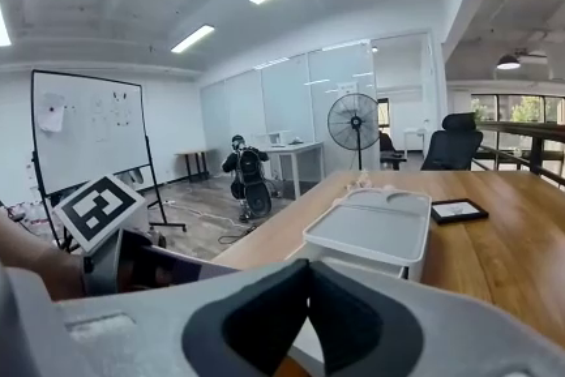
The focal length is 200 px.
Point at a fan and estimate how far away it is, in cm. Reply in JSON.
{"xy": [351, 118], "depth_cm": 268.8}
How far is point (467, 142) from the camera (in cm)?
125.9
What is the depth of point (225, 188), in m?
3.698
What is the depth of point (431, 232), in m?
0.402
